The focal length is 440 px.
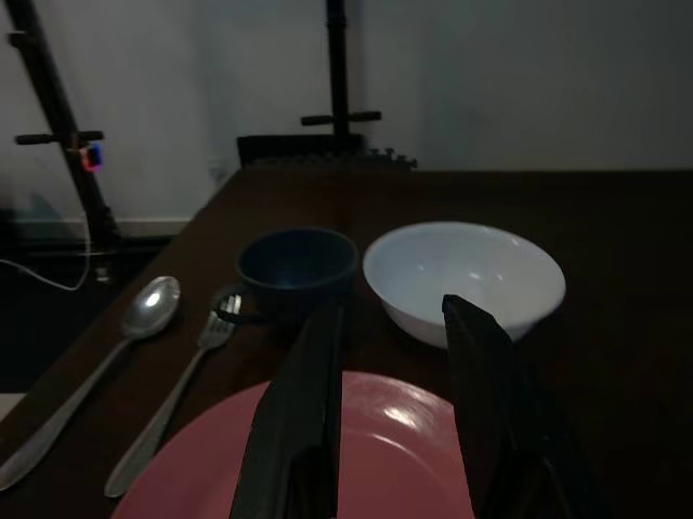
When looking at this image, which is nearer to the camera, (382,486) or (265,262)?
(382,486)

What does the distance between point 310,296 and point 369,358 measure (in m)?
0.066

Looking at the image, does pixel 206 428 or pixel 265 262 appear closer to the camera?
pixel 206 428

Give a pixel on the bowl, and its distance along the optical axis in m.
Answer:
(465, 276), 0.406 m

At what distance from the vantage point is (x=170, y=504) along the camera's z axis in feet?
0.799

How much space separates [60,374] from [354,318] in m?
0.239

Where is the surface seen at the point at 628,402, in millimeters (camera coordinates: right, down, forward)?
(193, 101, 305)

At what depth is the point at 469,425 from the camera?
83 millimetres

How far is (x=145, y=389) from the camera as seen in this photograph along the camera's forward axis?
1.073ft

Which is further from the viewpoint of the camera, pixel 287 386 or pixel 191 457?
pixel 191 457

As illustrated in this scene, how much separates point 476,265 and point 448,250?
2.9cm

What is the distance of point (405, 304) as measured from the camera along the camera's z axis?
379 mm

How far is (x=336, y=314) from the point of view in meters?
0.095

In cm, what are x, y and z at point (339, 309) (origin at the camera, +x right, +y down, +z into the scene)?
(-0.2, 1.2, 9.7)

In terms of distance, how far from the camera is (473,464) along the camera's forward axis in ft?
0.254

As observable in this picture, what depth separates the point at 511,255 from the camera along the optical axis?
1.321ft

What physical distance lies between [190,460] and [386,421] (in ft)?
0.395

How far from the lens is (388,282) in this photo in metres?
0.388
